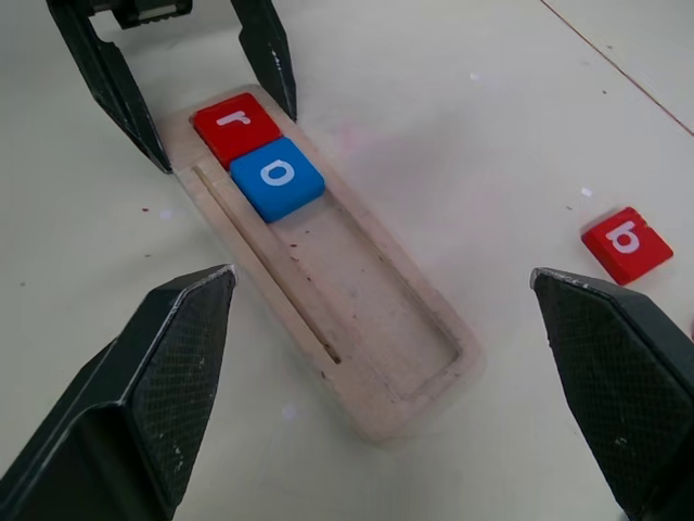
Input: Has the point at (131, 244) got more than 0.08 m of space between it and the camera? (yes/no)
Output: Yes
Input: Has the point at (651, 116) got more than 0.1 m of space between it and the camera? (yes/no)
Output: Yes
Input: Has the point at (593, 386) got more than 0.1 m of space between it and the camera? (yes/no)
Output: No
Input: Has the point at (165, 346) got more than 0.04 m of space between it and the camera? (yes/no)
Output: Yes
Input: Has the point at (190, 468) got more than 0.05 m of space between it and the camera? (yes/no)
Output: Yes
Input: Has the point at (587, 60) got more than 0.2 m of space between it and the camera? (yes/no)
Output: Yes
